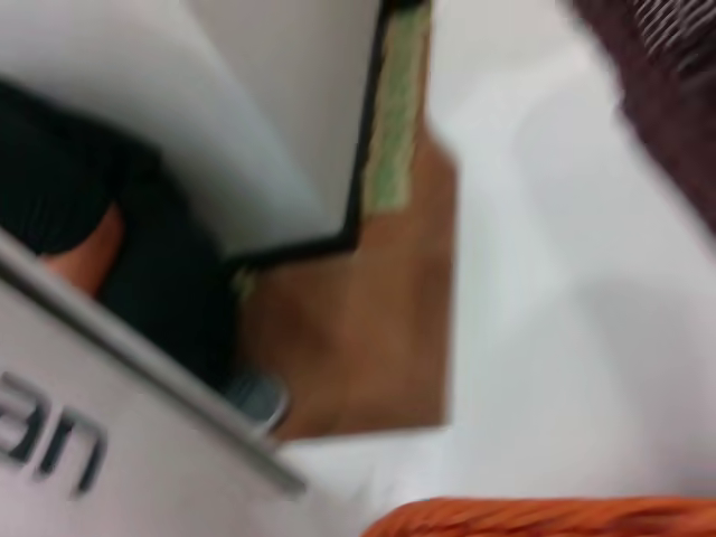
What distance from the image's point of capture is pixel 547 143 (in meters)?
0.414

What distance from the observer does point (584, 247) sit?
0.361 meters

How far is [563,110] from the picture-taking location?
0.423m

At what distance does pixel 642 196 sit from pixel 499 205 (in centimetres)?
7.9

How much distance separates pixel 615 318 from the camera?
0.329 metres

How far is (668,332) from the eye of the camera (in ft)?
1.023

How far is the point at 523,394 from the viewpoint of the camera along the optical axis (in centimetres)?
33.0

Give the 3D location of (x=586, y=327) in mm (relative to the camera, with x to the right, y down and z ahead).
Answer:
(109, 28, 334)

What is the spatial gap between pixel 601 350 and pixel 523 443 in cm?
5.8

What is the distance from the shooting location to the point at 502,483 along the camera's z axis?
313 millimetres

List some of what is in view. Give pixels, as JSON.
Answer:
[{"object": "brown basket", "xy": [671, 67]}, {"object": "brown floor", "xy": [358, 336]}]

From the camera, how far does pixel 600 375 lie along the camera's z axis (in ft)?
1.043

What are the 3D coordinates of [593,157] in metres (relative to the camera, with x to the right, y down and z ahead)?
(0.131, -0.065, 0.391)

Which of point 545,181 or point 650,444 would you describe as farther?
point 545,181

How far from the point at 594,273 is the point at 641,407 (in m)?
0.077

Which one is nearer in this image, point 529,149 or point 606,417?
point 606,417

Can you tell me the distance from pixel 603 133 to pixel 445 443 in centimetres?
20.2
